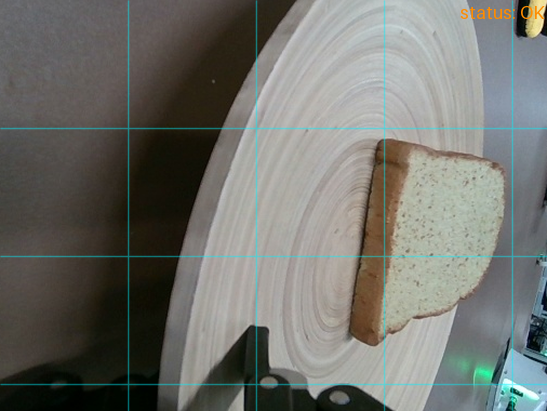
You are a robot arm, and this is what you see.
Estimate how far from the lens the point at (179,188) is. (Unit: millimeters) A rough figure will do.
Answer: Looks like 145 mm.
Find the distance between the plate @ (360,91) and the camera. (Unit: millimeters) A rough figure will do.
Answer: Roughly 184 mm.
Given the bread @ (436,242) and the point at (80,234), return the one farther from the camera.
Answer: The more distant is the bread @ (436,242).
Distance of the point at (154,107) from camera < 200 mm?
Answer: Yep
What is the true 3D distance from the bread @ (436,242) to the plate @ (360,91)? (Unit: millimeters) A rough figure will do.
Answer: About 115 mm apart.
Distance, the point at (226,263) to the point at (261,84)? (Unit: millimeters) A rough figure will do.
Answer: Looks like 49 mm.
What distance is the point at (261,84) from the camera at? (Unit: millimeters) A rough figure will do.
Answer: 103 mm, roughly.
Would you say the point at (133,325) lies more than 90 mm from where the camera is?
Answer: Yep
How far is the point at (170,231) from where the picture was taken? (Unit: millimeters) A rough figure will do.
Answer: Estimated at 145 mm.
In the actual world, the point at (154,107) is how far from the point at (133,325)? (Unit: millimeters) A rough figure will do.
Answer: About 73 mm, straight-line.
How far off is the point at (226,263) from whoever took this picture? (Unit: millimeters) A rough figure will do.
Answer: Roughly 118 mm from the viewpoint.
